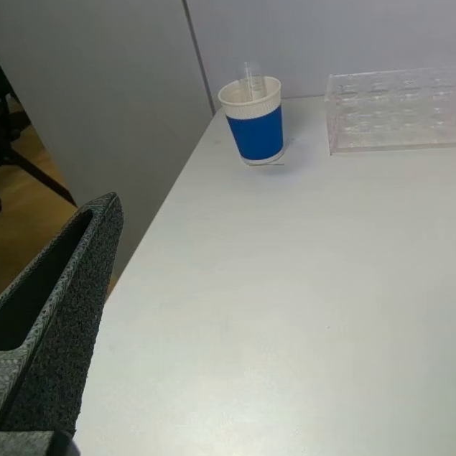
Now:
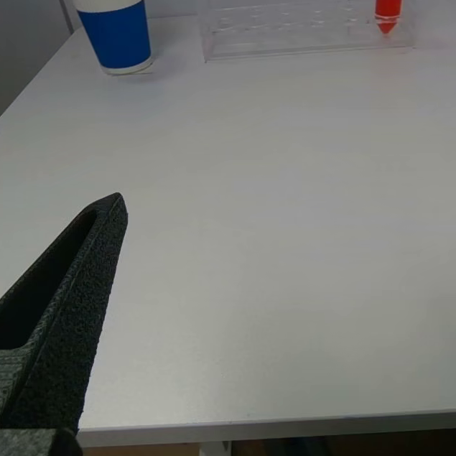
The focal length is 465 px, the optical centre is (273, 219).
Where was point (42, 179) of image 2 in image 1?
[198, 274]
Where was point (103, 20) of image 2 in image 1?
[245, 124]
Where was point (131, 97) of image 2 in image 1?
[266, 191]
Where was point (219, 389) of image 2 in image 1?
out of view
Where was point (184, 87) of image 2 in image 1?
[312, 182]
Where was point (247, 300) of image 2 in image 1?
[367, 417]
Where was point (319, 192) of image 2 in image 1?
[433, 312]
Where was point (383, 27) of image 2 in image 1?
out of view
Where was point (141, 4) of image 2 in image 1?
[278, 109]
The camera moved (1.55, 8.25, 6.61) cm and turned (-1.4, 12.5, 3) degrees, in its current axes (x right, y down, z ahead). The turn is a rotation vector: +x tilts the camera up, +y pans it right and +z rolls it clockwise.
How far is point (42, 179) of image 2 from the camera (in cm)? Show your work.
In image 1: (198, 274)
Lens distortion: small
Corrected for the turn = (198, 274) rotated by (1.4, -12.5, -3) degrees = (92, 272)
Parallax in y = 272 - 179 = 93 px
Pixels from centre = 272 - 219 = 53 px
Depth = (focal length · move down - pixels from centre · move ahead) / parallax = (465 · 8.25 - 53 · 6.61) / 93 = (3836.25 - 350.33) / 93 = 3485.92 / 93 = 37.5 cm
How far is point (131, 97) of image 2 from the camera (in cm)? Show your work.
In image 1: (266, 191)
Lens distortion: small
Corrected for the turn = (266, 191) rotated by (1.4, -12.5, -3) degrees = (161, 182)
Parallax in y = 182 - 97 = 85 px
Pixels from centre = 182 - 219 = -37 px
Depth = (focal length · move down - pixels from centre · move ahead) / parallax = (465 · 8.25 - (-37) · 6.61) / 85 = (3836.25 - (-244.57)) / 85 = 4080.82 / 85 = 48.0 cm
